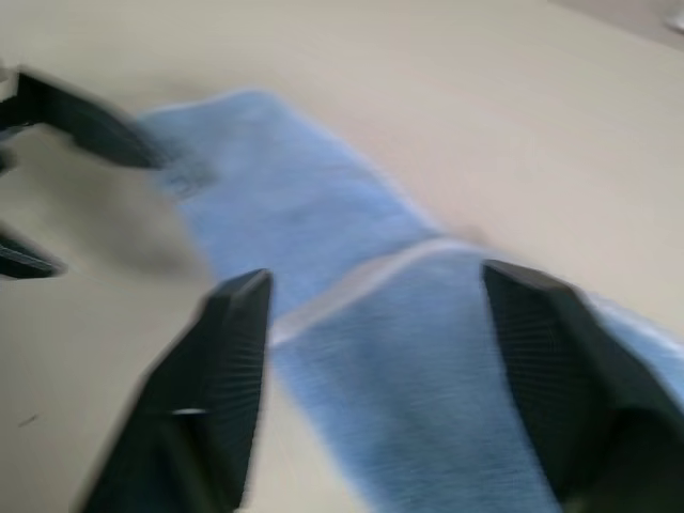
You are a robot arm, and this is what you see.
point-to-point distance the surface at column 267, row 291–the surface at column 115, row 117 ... 5.9 inches
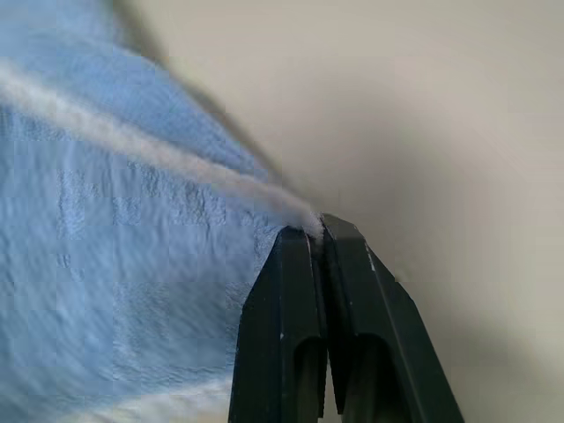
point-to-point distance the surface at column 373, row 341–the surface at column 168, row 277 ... 2.3 inches
